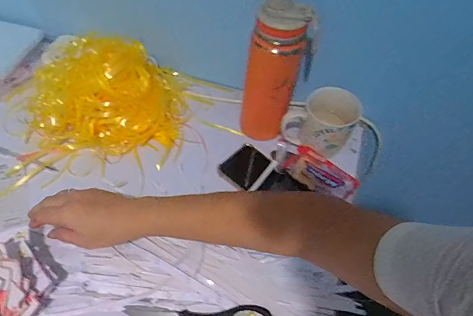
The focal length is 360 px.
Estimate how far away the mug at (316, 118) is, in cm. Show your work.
Opposite edges: (339, 87), (305, 146)
Physical span ≈ 10.9 cm
Apparent span = √((339 − 305)² + (146 − 87)²) = 68 px
Distance from the camera = focal length × physical span / apparent span = 360 × 10.9 / 68 = 57.7 cm
